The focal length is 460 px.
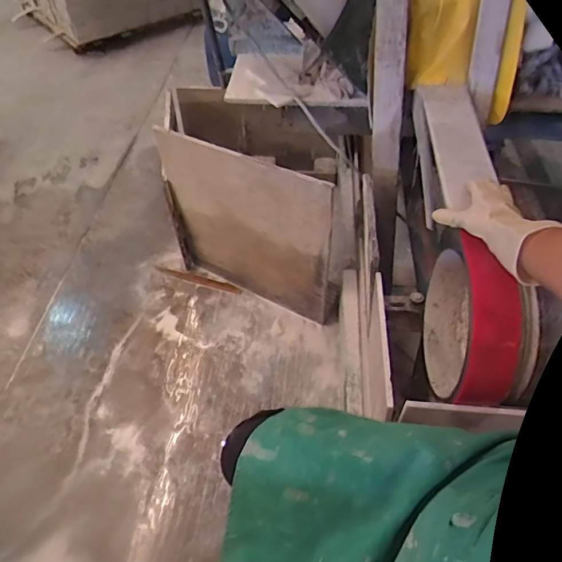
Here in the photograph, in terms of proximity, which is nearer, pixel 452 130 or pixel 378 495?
pixel 378 495

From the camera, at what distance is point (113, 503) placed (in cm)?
117.5

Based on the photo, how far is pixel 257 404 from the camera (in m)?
1.430

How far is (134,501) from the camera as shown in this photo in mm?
1193

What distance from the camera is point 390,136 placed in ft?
3.525

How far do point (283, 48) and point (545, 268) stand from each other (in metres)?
1.022

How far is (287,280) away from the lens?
4.789ft

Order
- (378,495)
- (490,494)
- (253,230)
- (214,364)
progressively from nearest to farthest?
(490,494) < (378,495) < (253,230) < (214,364)

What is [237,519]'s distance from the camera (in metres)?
0.582

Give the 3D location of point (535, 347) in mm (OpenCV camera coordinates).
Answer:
(373, 98, 668)

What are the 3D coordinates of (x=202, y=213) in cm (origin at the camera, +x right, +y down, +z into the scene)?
(-24.4, -20.9, 141.6)

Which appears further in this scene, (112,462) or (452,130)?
(112,462)

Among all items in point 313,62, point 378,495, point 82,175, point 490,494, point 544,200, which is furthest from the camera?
point 82,175

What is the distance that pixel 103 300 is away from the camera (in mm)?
1591

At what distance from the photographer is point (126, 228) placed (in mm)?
1876

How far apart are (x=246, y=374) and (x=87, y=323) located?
57.6cm

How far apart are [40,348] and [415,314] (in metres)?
1.181

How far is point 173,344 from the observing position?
4.977ft

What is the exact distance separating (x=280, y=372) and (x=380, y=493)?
94.7 cm

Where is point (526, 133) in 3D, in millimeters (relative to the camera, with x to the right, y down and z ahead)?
(606, -365, 1127)

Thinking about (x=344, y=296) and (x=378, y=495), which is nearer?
(x=378, y=495)

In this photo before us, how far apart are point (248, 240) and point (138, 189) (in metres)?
0.833

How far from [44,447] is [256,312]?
74.0cm
